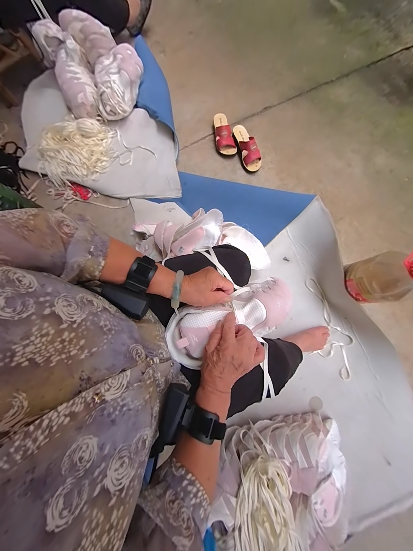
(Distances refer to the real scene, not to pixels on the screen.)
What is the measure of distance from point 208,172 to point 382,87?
981mm

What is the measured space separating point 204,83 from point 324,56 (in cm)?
64.9

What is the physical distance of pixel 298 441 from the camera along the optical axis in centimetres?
57.9

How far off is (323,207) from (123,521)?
94.6 cm

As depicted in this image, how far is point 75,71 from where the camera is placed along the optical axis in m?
0.813

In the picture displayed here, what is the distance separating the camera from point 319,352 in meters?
0.732

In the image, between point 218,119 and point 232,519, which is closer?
point 232,519

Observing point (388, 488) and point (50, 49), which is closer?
point (388, 488)

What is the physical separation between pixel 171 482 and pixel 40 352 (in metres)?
0.229

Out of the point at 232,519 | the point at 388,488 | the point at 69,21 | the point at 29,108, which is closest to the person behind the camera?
the point at 232,519

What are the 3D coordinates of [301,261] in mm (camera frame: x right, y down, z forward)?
(399, -60, 795)

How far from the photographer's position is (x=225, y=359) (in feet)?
0.988

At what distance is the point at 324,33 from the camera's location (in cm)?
103.2

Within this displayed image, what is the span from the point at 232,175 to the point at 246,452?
1.055 m

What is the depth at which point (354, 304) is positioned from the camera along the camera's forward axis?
710 millimetres

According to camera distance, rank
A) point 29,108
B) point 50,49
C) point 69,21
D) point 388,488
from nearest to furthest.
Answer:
point 388,488, point 69,21, point 50,49, point 29,108

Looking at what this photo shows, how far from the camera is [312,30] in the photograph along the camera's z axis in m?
1.034

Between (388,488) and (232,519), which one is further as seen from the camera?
(388,488)

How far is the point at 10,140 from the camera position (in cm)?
95.3

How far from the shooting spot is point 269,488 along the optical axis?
0.527m

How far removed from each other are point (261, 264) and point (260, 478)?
2.067 ft

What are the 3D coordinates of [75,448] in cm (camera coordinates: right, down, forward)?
(-11.3, 15.0, 16.4)

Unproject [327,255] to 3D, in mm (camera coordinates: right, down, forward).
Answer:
(479, -78, 748)
